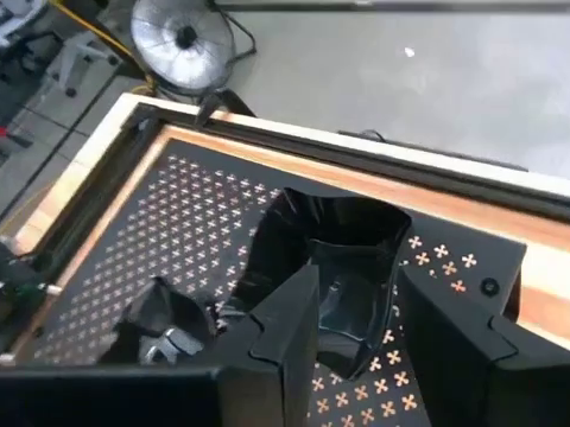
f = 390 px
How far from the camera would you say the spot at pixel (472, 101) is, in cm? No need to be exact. Roughly 140cm.
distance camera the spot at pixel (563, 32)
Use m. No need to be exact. 1.35m or so.
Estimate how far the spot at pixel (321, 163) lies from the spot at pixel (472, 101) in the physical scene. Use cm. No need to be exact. Best guess: 120cm.
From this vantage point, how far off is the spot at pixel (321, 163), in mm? Estimated at 480mm.
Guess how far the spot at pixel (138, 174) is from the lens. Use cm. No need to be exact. I'd say 65cm.
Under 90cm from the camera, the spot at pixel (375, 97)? No.
